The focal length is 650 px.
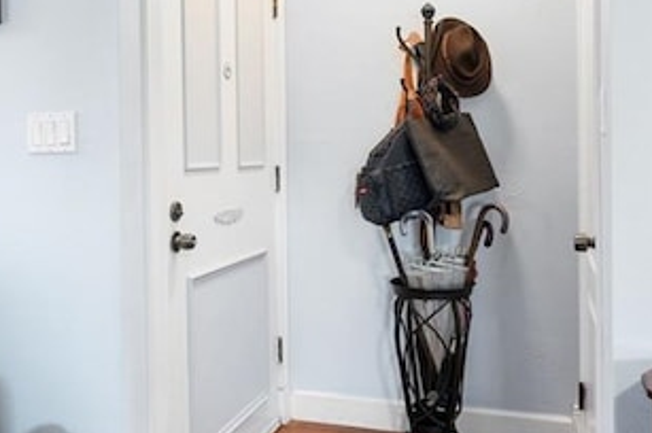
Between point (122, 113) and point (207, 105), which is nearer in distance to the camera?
point (122, 113)

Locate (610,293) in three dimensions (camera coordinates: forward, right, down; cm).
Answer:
(148, 63, 17)

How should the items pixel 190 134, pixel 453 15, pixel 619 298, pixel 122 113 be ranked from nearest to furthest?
pixel 619 298 < pixel 122 113 < pixel 190 134 < pixel 453 15

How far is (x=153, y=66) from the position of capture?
73.2 inches

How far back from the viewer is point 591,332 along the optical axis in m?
2.14

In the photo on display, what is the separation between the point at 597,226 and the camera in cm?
171

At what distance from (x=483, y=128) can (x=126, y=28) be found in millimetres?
1444

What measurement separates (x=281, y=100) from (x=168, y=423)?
1362mm

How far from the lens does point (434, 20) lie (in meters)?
2.57

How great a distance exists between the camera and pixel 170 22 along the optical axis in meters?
1.96

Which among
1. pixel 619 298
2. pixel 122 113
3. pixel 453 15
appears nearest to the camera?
pixel 619 298

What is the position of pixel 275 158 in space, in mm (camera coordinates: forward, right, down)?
(2744, -216, -254)

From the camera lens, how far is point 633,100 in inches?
55.6

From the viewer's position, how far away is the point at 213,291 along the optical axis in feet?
7.52

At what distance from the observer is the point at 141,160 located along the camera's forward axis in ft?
6.06

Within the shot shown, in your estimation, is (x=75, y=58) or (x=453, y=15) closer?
(x=75, y=58)

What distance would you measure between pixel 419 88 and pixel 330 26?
56cm

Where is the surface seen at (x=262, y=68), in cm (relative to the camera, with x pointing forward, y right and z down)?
(262, -26, -61)

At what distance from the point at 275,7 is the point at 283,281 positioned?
1167 mm

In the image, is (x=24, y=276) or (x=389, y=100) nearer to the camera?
(x=24, y=276)

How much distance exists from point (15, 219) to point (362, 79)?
1.44 m

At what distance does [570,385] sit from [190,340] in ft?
4.82

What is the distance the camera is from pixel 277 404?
2859mm
